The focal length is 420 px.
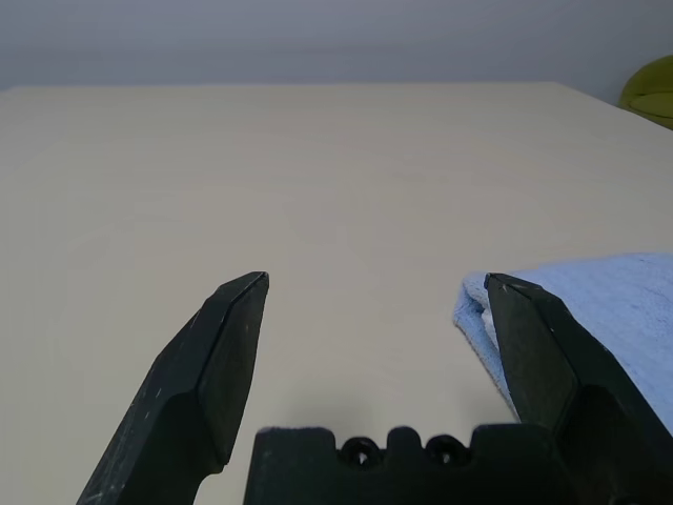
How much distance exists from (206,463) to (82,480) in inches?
3.75

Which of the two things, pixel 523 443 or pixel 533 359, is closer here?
pixel 523 443

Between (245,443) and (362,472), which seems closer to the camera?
(362,472)

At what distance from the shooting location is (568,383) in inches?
3.10

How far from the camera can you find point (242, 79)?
0.68m

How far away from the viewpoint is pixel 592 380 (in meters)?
0.07

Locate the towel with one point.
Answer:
(620, 305)

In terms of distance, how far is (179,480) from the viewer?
0.07m

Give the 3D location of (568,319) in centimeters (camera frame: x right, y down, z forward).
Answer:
(5.3, 1.4, 9.1)

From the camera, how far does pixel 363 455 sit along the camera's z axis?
0.219ft

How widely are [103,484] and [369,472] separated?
0.04 m

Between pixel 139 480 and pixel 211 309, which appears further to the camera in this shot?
pixel 211 309

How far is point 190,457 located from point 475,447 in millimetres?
52

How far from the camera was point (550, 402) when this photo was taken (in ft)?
0.28

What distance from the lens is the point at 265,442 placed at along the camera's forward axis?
65mm

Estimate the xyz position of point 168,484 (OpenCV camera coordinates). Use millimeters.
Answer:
(-28, 40, 71)

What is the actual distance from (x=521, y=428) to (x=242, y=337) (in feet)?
0.20

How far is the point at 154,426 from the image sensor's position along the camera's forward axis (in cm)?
6.7
